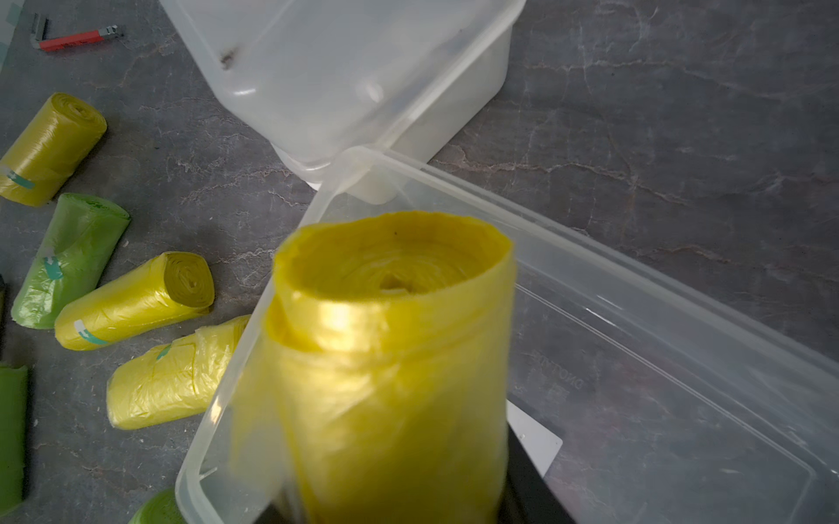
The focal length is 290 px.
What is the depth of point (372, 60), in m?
0.128
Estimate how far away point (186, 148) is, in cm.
30.9
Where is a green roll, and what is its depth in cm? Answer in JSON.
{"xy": [88, 222], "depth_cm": 28.8}
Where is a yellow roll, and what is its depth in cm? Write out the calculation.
Pixel: (164, 293)
Opposite edges: (123, 275), (142, 332)
Apparent span = √((142 − 123)² + (332 − 275)²) = 60 px
Physical span ≈ 4.9 cm
Depth = focal length × physical span / apparent span = 290 × 4.9 / 60 = 23.7 cm
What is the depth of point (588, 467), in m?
0.179
